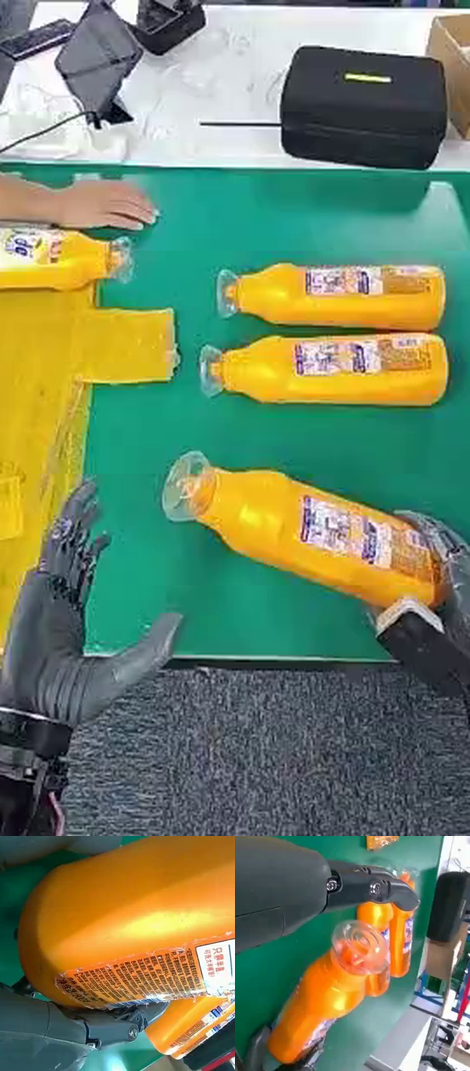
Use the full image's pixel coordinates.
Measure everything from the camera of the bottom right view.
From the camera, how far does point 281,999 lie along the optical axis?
1.255ft

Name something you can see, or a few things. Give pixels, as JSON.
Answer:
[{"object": "cap", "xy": [361, 942]}]

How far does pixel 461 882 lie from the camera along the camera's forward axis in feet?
2.632

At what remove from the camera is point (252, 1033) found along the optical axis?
13.75 inches

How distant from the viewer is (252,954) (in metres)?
0.320

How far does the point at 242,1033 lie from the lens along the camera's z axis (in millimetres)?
335
